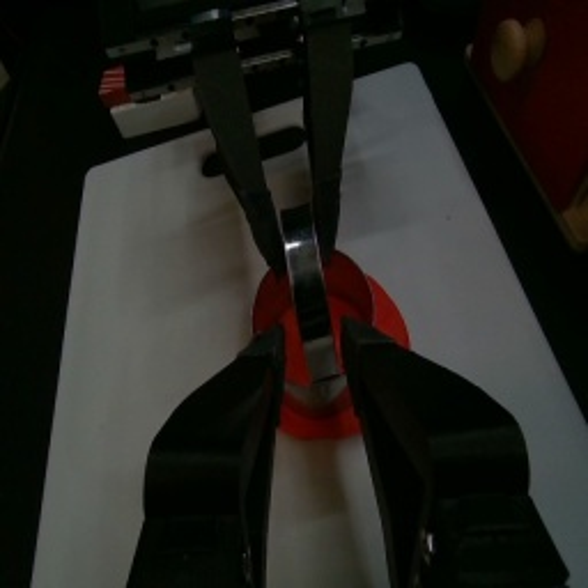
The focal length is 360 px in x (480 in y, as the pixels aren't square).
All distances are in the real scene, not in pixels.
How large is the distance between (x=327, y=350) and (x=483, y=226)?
0.434 feet

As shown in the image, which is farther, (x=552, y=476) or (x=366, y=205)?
(x=366, y=205)

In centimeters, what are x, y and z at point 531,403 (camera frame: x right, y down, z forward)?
(11.6, 4.0, 17.4)

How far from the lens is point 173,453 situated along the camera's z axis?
72 millimetres

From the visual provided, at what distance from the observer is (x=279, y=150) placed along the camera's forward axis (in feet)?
0.89

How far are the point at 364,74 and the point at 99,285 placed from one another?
0.770ft

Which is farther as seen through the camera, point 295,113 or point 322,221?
point 295,113

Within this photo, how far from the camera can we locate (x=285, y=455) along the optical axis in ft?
0.58

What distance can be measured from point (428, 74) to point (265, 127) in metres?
0.13

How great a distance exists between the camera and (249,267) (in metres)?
0.23

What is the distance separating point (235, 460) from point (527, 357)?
0.567 ft

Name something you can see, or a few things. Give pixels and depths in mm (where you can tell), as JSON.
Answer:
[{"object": "cutter", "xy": [299, 276], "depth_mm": 145}, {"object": "dough", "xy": [389, 315]}]

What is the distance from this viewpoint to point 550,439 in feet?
0.54

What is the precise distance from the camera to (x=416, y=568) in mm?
83

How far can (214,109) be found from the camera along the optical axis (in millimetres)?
163

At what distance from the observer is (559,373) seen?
17.9cm

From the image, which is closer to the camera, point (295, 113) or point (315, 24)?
point (315, 24)

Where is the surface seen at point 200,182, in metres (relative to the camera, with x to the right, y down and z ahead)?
(-0.068, -0.062, 0.265)
